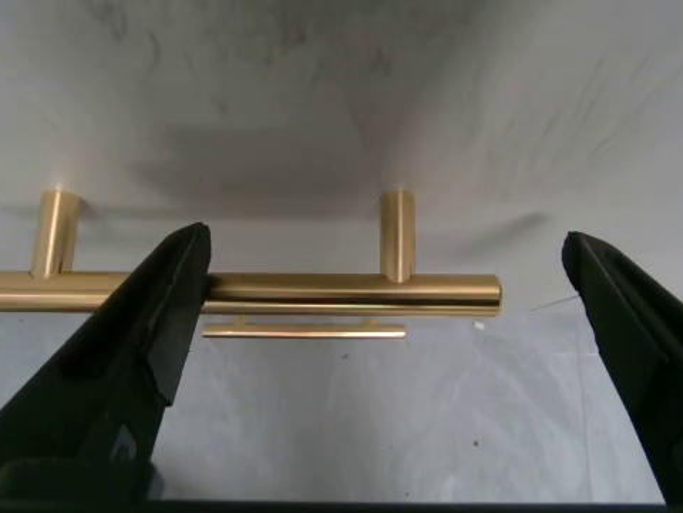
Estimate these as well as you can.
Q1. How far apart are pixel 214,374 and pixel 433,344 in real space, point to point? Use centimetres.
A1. Pixel 214,374 and pixel 433,344 are 24.8 centimetres apart.

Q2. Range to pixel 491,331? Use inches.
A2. In this image, the depth of pixel 491,331 is roughly 20.4 inches.

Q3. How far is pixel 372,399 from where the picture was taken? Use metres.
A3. The camera sees pixel 372,399 at a depth of 0.514 metres.

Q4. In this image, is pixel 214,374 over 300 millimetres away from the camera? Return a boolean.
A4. true

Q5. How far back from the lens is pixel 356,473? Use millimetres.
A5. Pixel 356,473 has a depth from the camera of 501 millimetres.

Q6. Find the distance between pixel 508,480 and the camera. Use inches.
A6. Pixel 508,480 appears at a camera distance of 19.3 inches.

